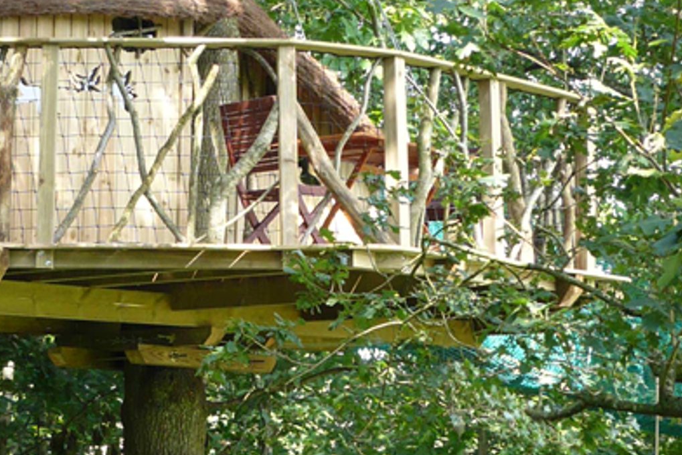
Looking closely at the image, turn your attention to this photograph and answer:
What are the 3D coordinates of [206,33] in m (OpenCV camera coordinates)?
(-0.75, -1.08, 7.36)

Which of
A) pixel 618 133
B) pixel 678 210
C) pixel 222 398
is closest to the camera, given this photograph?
pixel 678 210

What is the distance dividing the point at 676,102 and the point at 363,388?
2420 millimetres

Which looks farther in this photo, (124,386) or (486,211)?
(124,386)

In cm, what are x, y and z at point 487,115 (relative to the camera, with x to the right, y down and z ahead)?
(69, -53, 636)

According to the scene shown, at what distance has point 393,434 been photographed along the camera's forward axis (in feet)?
26.3

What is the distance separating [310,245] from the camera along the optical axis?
552cm

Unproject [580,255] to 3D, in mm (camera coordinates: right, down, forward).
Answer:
(1257, 149, 7055)

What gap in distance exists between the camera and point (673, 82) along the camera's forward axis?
16.5ft

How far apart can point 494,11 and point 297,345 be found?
1.50m

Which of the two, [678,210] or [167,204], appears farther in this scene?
[167,204]

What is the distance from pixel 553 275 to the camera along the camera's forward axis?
16.2ft

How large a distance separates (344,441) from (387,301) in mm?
3467

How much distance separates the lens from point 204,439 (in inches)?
319

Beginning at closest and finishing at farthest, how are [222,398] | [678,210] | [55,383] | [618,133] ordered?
[678,210]
[618,133]
[55,383]
[222,398]

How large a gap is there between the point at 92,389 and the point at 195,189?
451 centimetres

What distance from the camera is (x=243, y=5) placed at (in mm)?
7962

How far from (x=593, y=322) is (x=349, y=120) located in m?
3.60

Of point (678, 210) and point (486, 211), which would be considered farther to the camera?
point (486, 211)

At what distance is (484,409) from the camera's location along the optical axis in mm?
6723

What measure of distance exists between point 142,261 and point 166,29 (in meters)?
1.71

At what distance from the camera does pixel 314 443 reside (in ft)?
26.5

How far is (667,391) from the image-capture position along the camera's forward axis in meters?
5.21
